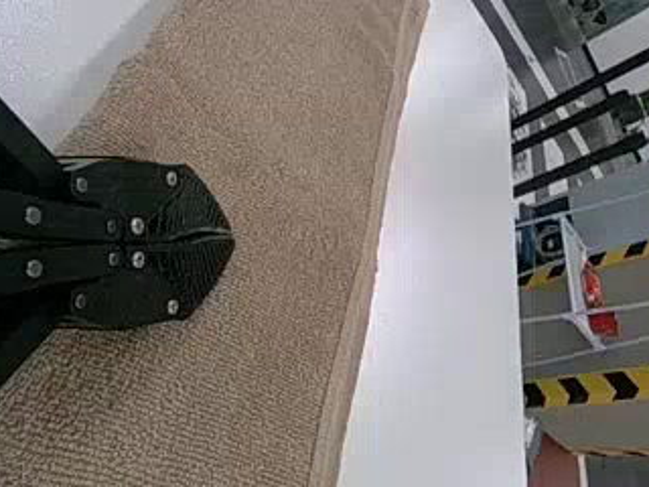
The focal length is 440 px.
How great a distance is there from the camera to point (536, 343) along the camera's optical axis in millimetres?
2082

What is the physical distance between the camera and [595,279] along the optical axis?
1974 millimetres

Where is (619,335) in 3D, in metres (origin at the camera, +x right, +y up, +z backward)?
(1.273, -0.399, -1.788)

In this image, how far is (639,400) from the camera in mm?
1703

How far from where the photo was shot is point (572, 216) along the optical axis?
2.351 metres

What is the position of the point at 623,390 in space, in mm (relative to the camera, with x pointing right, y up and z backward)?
(1233, -607, -1706)

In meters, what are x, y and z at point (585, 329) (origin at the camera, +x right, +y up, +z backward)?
(1.116, -0.369, -1.790)

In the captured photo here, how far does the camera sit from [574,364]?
1883mm

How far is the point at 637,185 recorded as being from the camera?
2163mm

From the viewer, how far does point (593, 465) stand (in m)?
2.234

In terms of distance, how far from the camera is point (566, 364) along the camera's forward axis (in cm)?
191.7

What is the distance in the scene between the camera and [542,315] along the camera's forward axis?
85.09 inches
